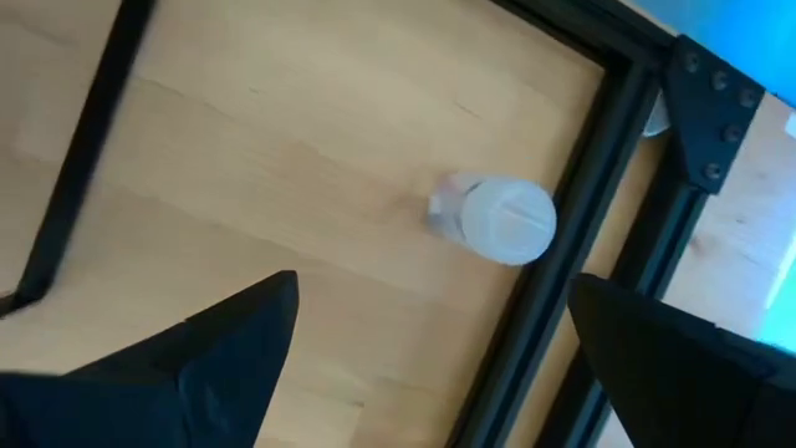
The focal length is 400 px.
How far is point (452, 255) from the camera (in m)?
0.209
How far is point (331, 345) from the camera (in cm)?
20.1
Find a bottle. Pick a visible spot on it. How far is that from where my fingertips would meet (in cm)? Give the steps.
Where the fingertips would meet: at (437, 289), depth: about 10.9 cm
Bottle: at (505, 220), depth: about 14.8 cm
Forward = object depth - fingertip depth = 14.8 - 10.9 = 3.9 cm
Right of the fingertips: about 2.9 cm
Down from the fingertips: about -1.8 cm
Straight-line distance = sqrt(forward^2 + right^2 + down^2) = sqrt(3.9^2 + 2.9^2 + (-1.8)^2) = 5.2 cm
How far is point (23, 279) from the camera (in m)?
0.167
